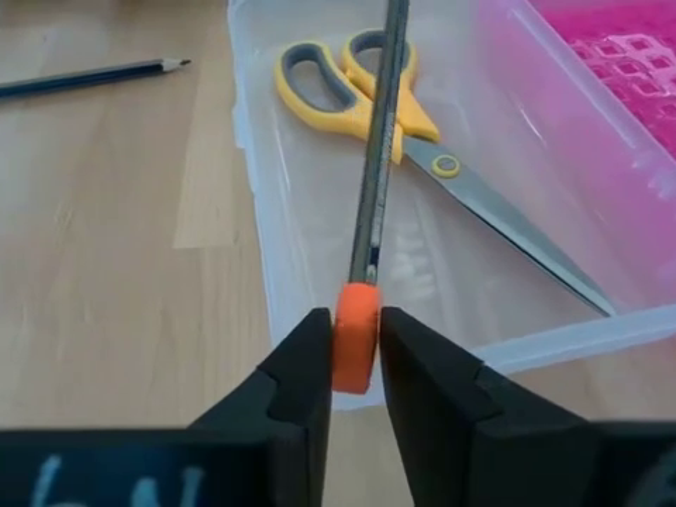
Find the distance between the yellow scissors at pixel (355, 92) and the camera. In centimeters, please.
21.8cm
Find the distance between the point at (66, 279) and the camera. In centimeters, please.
17.2cm
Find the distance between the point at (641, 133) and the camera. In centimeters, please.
16.5cm
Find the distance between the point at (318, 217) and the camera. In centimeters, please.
18.7cm
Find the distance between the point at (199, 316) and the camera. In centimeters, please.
16.2cm
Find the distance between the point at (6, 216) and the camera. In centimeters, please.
19.3cm
